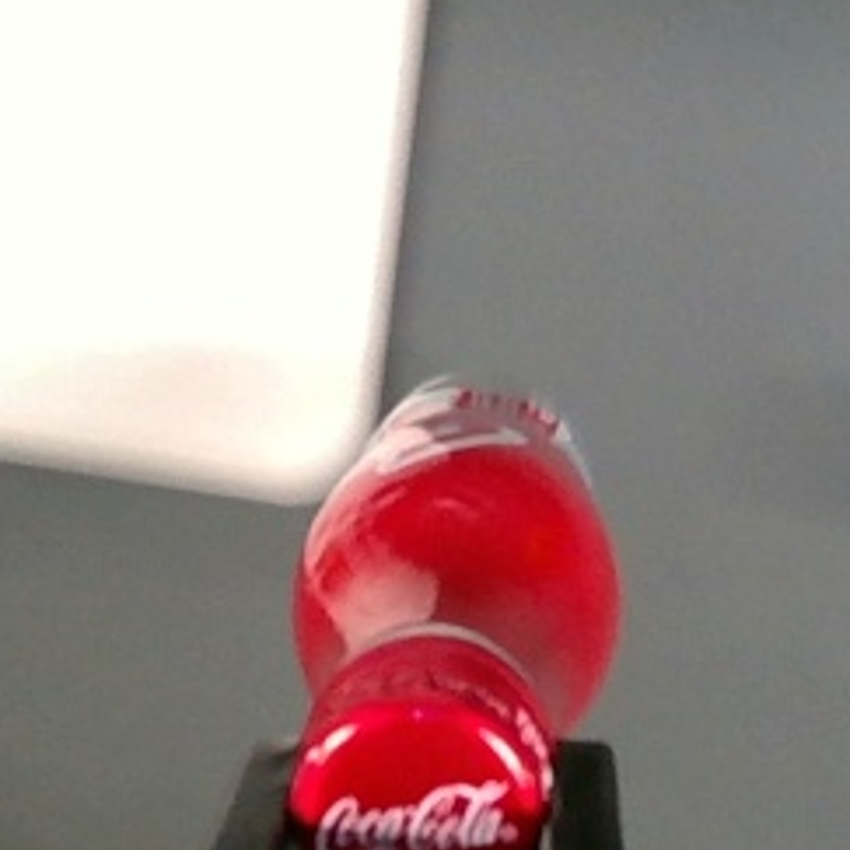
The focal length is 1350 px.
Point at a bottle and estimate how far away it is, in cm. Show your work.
Pixel: (459, 578)
Edges: (300, 650), (611, 660)
Size in pixels = sqrt((611 - 300)^2 + (660 - 650)^2) = 311 px
Actual size: about 4.4 cm
Distance = focal length * actual size / size in pixels = 1350 * 4.4 / 311 = 19.1 cm
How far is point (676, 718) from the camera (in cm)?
53.5
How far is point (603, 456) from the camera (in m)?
0.51
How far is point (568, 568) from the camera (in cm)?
18.9
